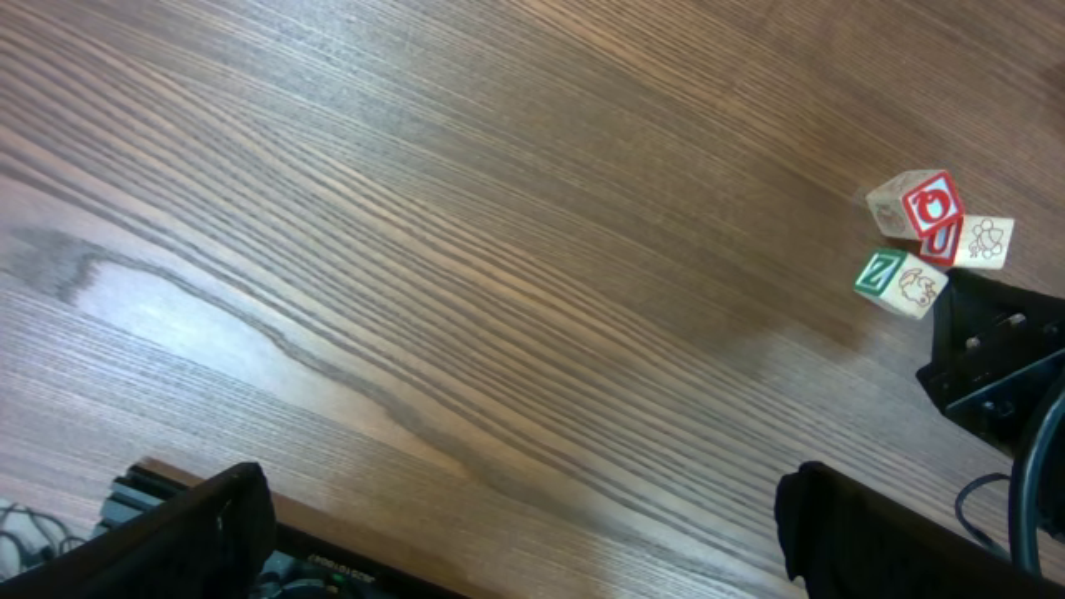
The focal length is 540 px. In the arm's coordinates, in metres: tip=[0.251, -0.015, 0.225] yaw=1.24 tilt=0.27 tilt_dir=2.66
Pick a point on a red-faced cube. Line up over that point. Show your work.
Red-faced cube: pixel (916, 205)
Going straight down, the gripper lands at: (517, 282)
Error right in the picture ~ 0.223 m
Error up in the picture ~ 0.049 m
Picture right, in the arm's axes = (cos(yaw), sin(yaw)) = (cos(1.24), sin(1.24)) = (0.325, 0.946)
Picture up, in the arm's axes = (-sin(yaw), cos(yaw)) = (-0.946, 0.325)
Move = error right * picture right + error up * picture up = 0.223 * (0.325, 0.946) + 0.049 * (-0.946, 0.325) = (0.026, 0.227) m
Goal = tip + move = (0.251, -0.015) + (0.026, 0.227) = (0.277, 0.212) m
Distance to move = sqrt(0.026**2 + 0.227**2) = 0.228 m
Lined up already (within 0.02 m)? 0.228 >= 0.02, so no
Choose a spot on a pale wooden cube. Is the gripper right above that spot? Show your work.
Pale wooden cube: pixel (901, 282)
Going straight down, the gripper lands at: (517, 282)
Error right in the picture ~ 0.221 m
Error up in the picture ~ 0.006 m
Picture right, in the arm's axes = (cos(yaw), sin(yaw)) = (cos(1.24), sin(1.24)) = (0.325, 0.946)
Picture up, in the arm's axes = (-sin(yaw), cos(yaw)) = (-0.946, 0.325)
Move = error right * picture right + error up * picture up = 0.221 * (0.325, 0.946) + 0.006 * (-0.946, 0.325) = (0.066, 0.211) m
Goal = tip + move = (0.251, -0.015) + (0.066, 0.211) = (0.317, 0.196) m
Distance to move = sqrt(0.066**2 + 0.211**2) = 0.221 m
Lined up (within 0.02 m)? 0.221 >= 0.02, so no
